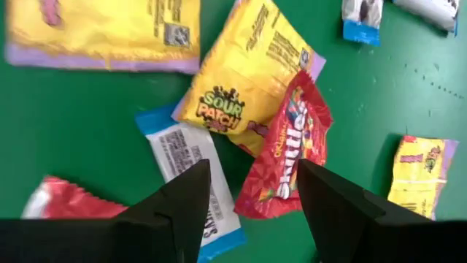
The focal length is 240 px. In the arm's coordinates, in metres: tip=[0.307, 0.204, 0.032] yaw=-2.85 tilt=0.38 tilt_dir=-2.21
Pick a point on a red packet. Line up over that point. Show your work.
Red packet: at (290, 149)
Where the gripper would land: (231, 154)
Gap right in the image ≈ 0.026 m
Gap up in the image ≈ 0.006 m
Image right, in the arm's axes = (cos(yaw), sin(yaw)) = (cos(-2.85), sin(-2.85)) = (-0.958, -0.287)
Image up, in the arm's axes = (-sin(yaw), cos(yaw)) = (0.287, -0.958)
Move = gap right · image right + gap up · image up = 0.026 · (-0.958, -0.287) + 0.006 · (0.287, -0.958) = (-0.023, -0.013) m
Goal = tip + move = (0.307, 0.204) + (-0.023, -0.013) = (0.284, 0.191) m
Distance to move = √((-0.023)² + (-0.013)²) = 0.026 m
Lined up before the move (within 0.02 m)? 0.026 ≥ 0.02, so no
